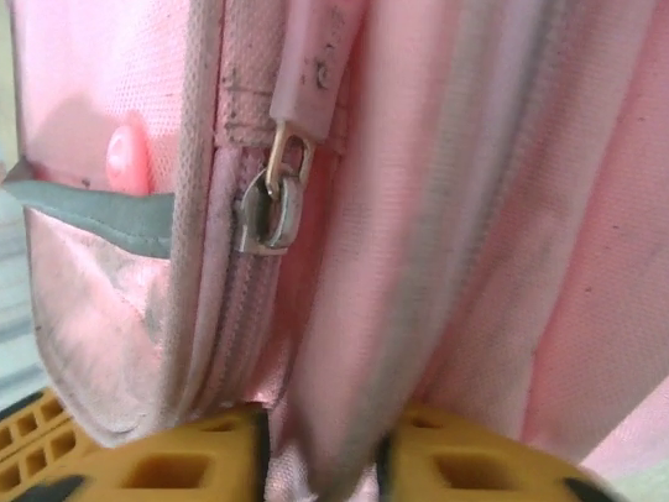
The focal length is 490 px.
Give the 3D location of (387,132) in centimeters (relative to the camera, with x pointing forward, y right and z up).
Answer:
(7.2, 0.8, 1.7)

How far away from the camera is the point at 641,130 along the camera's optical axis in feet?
0.26

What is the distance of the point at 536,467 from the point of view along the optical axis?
66mm

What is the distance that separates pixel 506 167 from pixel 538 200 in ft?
0.03

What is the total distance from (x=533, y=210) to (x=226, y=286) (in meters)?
0.05

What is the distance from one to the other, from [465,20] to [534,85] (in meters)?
0.02

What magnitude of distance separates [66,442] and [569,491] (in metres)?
0.22

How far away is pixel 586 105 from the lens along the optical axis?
0.08m

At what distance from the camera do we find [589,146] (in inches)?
3.09

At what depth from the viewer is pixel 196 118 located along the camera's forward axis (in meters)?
0.07

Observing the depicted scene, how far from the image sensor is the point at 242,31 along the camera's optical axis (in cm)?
6.6

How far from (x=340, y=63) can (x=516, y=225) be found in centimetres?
4.0

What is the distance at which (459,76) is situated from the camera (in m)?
0.07

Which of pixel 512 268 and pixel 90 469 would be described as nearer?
pixel 90 469

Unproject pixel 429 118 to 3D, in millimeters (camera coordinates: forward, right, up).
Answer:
(70, 14, 19)

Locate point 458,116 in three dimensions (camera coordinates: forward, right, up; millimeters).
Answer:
(70, 18, 19)

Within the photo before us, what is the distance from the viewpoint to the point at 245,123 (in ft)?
0.23

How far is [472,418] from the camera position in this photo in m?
0.09

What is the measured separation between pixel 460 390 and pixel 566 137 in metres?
0.05
